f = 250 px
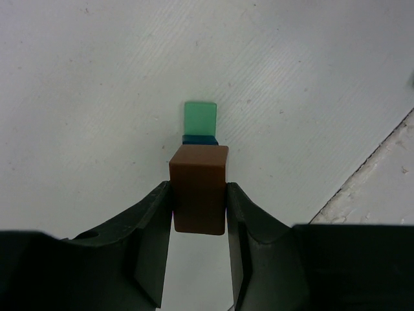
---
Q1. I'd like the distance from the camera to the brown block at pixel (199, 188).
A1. 138 millimetres

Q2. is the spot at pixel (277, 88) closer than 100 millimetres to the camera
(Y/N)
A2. N

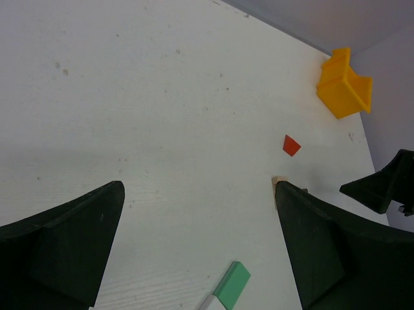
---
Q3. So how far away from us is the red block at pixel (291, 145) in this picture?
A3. 521 millimetres

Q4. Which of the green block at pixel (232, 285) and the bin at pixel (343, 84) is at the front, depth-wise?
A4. the green block

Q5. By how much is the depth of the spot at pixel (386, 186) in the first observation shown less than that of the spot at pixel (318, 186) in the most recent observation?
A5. 257 millimetres

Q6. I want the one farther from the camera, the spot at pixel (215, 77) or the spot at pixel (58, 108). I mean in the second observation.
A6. the spot at pixel (215, 77)

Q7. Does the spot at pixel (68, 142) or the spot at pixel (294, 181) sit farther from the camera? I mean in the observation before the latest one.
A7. the spot at pixel (294, 181)

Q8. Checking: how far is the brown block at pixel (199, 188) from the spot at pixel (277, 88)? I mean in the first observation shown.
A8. 158 millimetres

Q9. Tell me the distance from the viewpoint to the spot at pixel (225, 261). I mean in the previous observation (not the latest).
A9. 296 millimetres

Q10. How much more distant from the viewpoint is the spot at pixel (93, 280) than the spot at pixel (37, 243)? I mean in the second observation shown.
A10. 35 millimetres

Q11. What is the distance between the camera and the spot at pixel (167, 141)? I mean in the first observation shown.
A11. 251 millimetres

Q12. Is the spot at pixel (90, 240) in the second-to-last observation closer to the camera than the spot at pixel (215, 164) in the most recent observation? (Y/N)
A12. Y

